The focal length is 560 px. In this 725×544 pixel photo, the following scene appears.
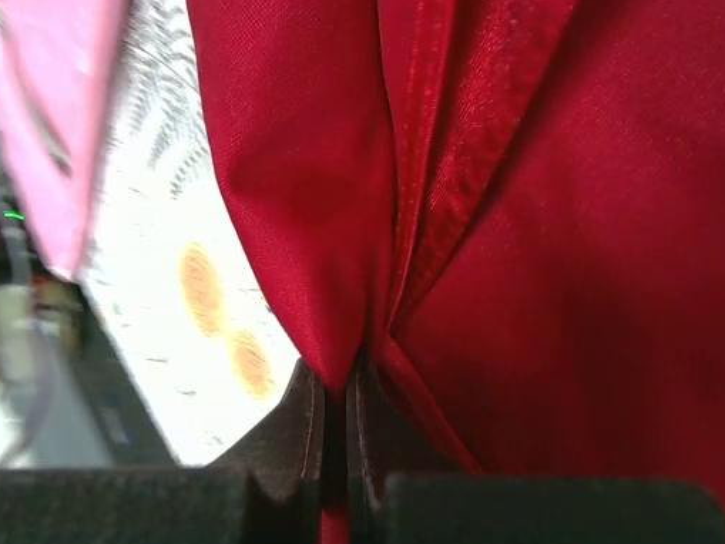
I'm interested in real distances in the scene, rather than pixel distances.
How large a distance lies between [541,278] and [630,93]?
0.119ft

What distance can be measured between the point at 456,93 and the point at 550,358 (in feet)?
0.185

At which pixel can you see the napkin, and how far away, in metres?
(571, 235), 0.105 metres

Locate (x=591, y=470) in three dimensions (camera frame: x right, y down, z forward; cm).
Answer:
(4.6, 4.0, 11.1)

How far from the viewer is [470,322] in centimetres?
12.4

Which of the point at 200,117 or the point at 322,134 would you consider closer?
the point at 322,134

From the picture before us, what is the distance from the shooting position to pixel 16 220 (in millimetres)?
395

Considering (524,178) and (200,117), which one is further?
(200,117)

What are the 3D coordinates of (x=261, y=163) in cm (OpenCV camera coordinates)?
(-2.1, -2.3, 11.7)

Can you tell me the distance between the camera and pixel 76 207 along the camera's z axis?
0.992ft

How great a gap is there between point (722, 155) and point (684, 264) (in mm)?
18

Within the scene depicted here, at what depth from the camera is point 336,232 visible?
0.402 ft

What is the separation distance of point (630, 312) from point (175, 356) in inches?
8.32

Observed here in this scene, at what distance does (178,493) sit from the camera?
33 millimetres

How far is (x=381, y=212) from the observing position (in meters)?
0.127

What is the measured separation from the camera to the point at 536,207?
109 mm

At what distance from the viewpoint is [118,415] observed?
35.3 cm

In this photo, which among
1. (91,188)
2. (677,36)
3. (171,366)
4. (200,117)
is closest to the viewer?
(677,36)
